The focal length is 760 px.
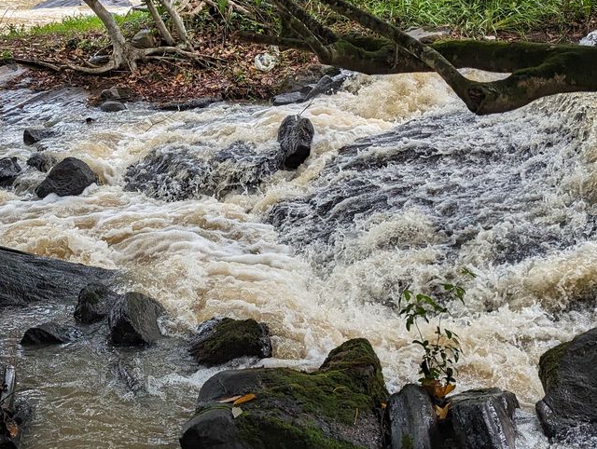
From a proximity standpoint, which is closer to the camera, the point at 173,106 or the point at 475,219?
the point at 475,219

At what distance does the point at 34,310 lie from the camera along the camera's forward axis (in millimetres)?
5173

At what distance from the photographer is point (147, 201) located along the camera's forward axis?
703 cm

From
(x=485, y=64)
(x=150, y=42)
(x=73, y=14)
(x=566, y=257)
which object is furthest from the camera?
(x=73, y=14)

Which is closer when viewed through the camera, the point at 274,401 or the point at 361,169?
the point at 274,401

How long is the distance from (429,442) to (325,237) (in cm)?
270

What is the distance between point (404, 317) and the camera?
5.10 m

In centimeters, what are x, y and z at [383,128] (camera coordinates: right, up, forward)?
(86, 101, 794)

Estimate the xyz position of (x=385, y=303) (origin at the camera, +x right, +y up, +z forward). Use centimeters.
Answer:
(56, -51, 531)

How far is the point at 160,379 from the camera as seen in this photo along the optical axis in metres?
4.44

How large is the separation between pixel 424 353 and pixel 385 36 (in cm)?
233

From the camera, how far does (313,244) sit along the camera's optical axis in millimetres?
6094

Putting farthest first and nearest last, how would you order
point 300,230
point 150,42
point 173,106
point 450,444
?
point 150,42 → point 173,106 → point 300,230 → point 450,444

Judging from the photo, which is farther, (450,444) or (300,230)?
(300,230)

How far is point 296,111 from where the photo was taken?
28.4 feet

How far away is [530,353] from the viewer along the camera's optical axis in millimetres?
4645

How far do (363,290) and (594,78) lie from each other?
9.62ft

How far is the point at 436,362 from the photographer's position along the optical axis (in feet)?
14.6

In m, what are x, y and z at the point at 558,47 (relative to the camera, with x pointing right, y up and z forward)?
(0.92, 0.64, 2.78)

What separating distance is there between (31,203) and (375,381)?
13.8 ft

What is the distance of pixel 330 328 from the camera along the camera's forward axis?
499 centimetres

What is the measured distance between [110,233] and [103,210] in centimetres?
53

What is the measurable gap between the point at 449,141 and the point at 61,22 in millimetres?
10800
